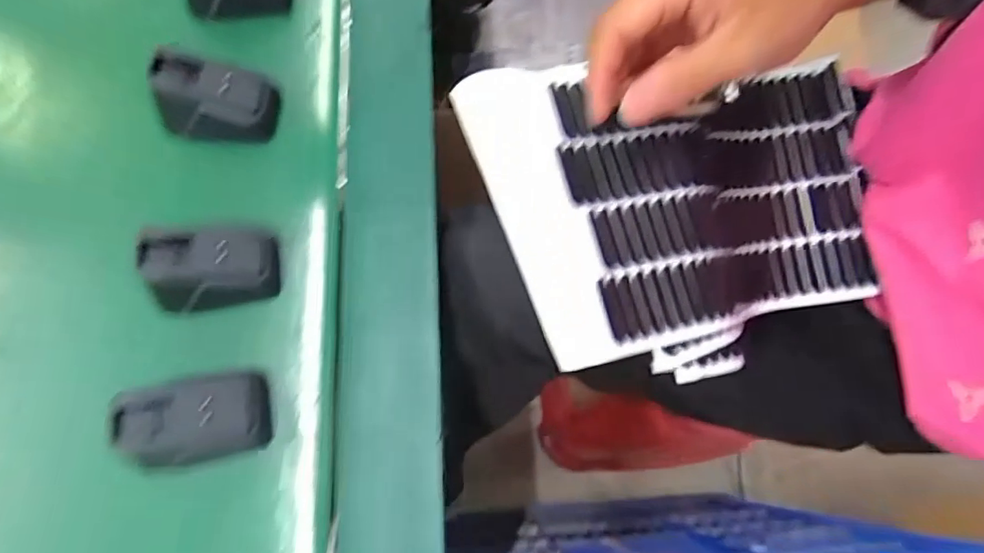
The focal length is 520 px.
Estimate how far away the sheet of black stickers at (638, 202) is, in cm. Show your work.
Endpoints: (452, 111), (857, 111)
Real size ≈ 25.5 cm
Size in the image = 857 - 452 = 405 px
Depth = focal length × real size / size in the image = 520 × 25.5 / 405 = 32.7 cm
